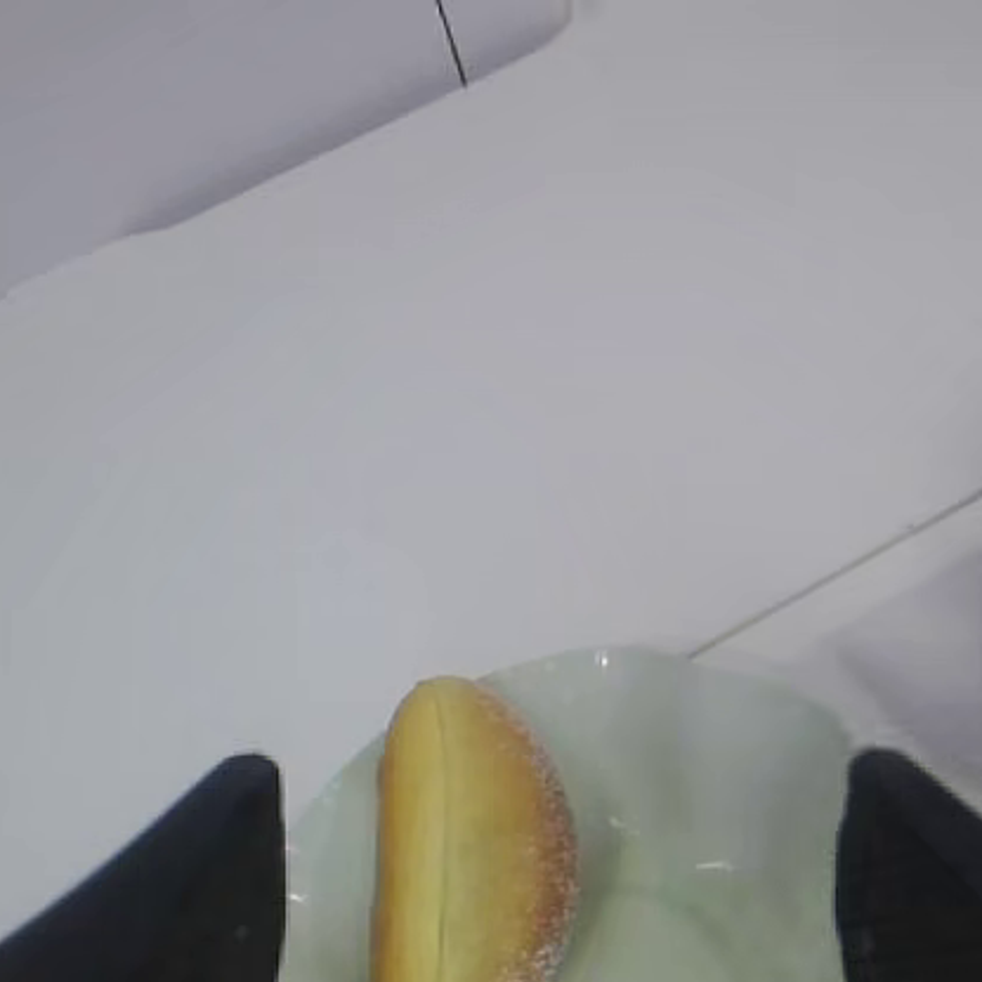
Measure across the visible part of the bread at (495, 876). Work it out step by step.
Actual size ≈ 6.0 cm
Endpoints: (379, 871), (575, 881)
Size in the image = √((575 − 379)² + (881 − 871)²) = 196 px
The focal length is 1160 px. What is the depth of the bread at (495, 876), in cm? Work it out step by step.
Distance = focal length × actual size ÷ size in the image = 1160 × 6.0 ÷ 196 = 35.5 cm
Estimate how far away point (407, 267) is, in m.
0.74
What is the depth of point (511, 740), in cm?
37.0
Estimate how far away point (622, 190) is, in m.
0.73
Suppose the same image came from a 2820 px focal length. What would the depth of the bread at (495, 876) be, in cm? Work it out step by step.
Distance = focal length × actual size ÷ size in the image = 2820 × 6.0 ÷ 196 = 86.3 cm
